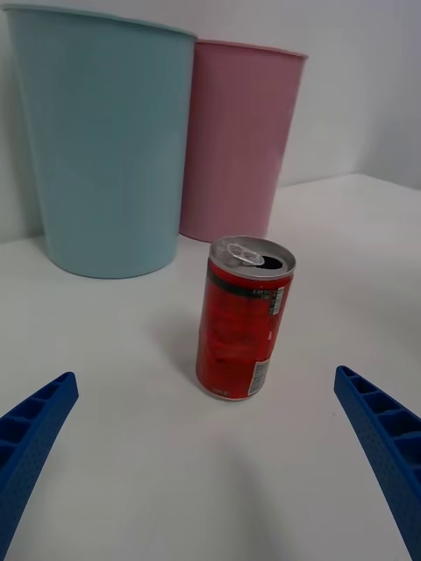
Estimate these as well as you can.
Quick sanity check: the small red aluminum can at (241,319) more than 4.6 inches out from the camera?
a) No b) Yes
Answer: b)
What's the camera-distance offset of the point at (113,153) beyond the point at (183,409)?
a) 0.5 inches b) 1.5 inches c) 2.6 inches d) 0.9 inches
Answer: c)
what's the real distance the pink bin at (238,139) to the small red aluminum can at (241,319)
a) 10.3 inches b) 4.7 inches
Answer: a)
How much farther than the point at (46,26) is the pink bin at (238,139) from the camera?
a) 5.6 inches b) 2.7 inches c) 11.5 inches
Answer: a)
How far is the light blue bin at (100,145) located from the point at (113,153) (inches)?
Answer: 0.5 inches
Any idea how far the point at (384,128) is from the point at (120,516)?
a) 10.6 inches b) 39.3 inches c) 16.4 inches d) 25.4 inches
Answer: b)
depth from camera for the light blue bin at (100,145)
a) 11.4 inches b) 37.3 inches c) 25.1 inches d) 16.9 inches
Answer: a)
